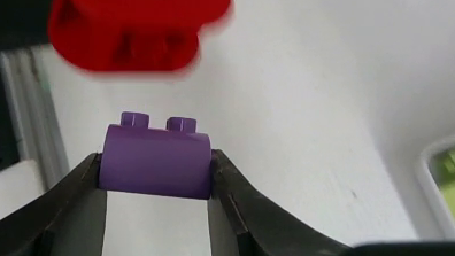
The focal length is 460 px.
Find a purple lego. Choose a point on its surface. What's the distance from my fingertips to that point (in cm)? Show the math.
Where the fingertips would meet: pixel (158, 161), depth: about 14.9 cm
Purple lego: pixel (155, 162), depth: about 13.3 cm
Forward = object depth - fingertip depth = 13.3 - 14.9 = -1.6 cm
Right of the fingertips: about 0.0 cm
Down from the fingertips: about -0.2 cm
Distance = sqrt(forward^2 + right^2 + down^2) = sqrt((-1.6)^2 + 0.0^2 + (-0.2)^2) = 1.6 cm
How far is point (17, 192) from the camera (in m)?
0.419
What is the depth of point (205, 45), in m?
0.373
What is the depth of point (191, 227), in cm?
35.1
